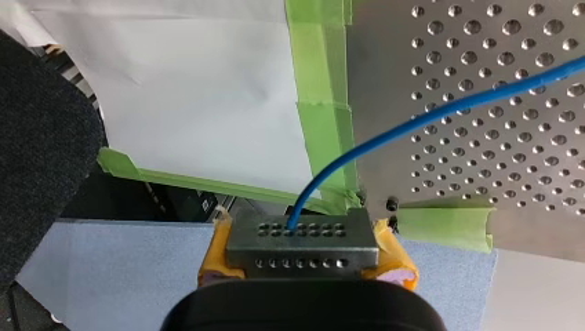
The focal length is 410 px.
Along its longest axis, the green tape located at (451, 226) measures 75 millimetres.
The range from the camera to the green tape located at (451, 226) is 363 millimetres.
